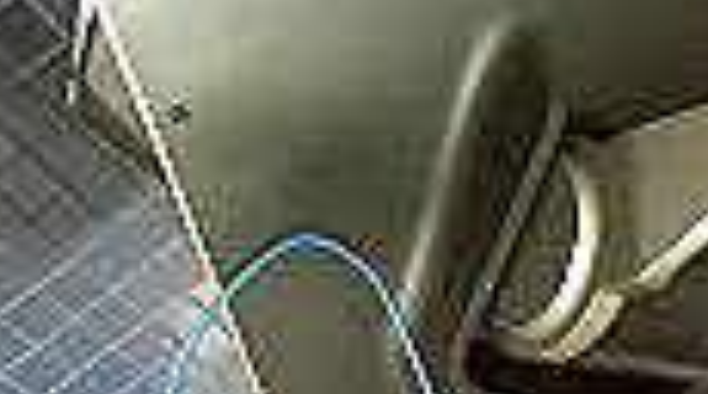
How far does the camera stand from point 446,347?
0.319 metres

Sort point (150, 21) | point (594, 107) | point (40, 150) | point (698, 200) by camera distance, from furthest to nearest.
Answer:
point (40, 150) → point (594, 107) → point (150, 21) → point (698, 200)

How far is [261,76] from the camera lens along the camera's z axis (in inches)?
11.27

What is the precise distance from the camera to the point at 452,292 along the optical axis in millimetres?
313

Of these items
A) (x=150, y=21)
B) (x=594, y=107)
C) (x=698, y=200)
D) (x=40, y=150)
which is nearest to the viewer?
(x=698, y=200)

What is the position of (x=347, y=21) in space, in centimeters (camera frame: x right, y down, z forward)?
(-0.2, -8.9, 29.2)

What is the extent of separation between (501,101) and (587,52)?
103 millimetres

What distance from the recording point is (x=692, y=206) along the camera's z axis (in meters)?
0.218

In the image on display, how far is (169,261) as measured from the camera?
621mm

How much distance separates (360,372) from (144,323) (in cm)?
39.0

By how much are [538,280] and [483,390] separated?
9.5 centimetres

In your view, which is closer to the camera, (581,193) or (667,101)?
(581,193)

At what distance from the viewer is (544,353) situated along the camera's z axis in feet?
0.905

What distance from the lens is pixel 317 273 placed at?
0.309 meters

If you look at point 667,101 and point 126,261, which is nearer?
point 667,101

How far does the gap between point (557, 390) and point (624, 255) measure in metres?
0.162

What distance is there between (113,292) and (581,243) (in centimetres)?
52.5

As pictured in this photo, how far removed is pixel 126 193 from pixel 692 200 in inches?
20.71

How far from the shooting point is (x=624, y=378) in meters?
0.387

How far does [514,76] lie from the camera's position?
0.301 metres

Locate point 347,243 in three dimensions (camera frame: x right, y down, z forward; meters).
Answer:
(-0.003, 0.026, 0.309)

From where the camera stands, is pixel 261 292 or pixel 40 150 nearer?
pixel 261 292

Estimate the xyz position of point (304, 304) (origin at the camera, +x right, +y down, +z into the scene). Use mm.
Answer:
(-27, 61, 312)
